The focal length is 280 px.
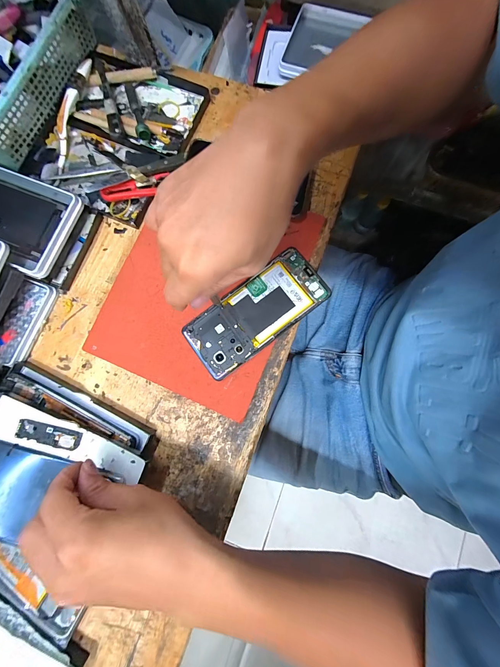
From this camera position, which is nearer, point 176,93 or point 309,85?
point 309,85

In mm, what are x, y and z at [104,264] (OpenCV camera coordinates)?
(-177, -86, 335)

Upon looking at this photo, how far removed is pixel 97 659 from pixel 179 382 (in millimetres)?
268

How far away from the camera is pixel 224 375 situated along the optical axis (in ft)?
0.996

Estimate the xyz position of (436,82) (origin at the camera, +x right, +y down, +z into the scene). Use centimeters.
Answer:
(14.6, -19.6, 19.8)

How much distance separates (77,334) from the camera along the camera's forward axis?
0.329 m

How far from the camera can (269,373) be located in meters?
0.313

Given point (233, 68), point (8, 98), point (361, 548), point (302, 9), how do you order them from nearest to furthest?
point (8, 98)
point (302, 9)
point (233, 68)
point (361, 548)

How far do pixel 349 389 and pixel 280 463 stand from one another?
16.6 cm

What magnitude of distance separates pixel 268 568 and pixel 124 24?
0.566 metres

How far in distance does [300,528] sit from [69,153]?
3.709 feet

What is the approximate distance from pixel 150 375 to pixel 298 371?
10.68 inches

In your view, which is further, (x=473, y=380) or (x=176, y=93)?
(x=176, y=93)

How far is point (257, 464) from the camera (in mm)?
480

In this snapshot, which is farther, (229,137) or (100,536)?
(100,536)

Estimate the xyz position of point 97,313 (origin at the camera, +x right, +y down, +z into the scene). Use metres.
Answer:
(-0.181, -0.026, 0.331)

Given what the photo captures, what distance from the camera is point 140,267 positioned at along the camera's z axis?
32.6 centimetres

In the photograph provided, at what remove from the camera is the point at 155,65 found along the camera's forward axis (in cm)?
34.1

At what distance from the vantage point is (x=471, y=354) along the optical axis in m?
0.274

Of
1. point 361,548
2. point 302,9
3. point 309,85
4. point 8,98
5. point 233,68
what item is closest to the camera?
point 309,85

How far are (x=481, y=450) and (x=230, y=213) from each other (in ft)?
0.985

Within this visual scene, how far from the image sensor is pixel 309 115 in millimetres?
151

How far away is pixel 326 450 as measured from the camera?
0.446m
